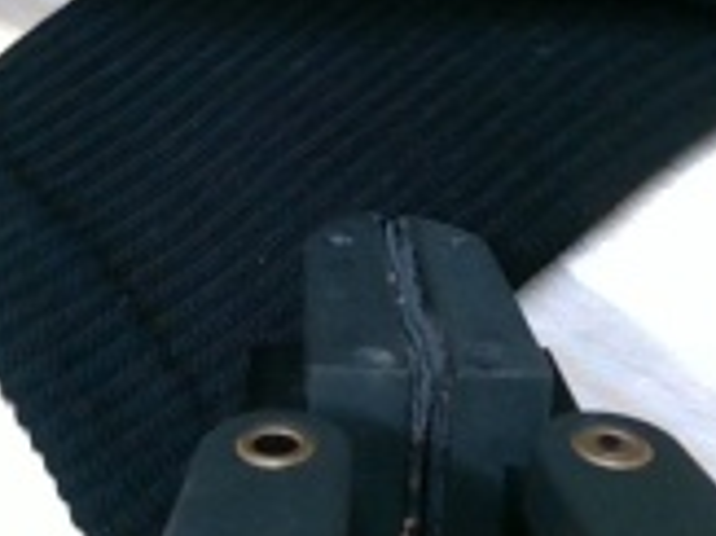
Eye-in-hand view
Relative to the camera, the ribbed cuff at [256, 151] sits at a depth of 110 millimeters.
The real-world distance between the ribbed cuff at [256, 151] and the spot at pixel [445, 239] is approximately 29 millimeters.
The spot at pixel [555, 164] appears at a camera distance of 106 millimeters.
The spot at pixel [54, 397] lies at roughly 121 millimeters from the camera.
